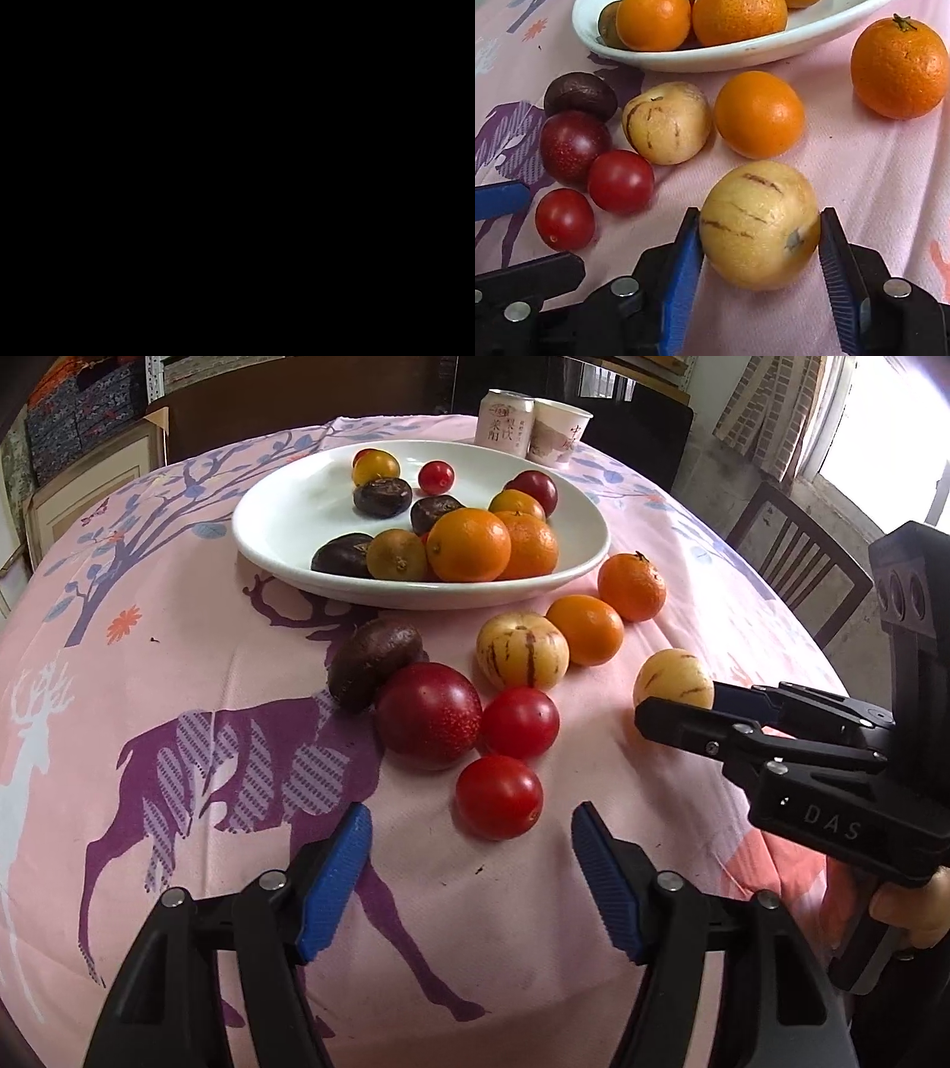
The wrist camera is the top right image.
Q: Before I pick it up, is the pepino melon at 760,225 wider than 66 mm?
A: no
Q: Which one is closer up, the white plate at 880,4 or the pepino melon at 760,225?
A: the pepino melon
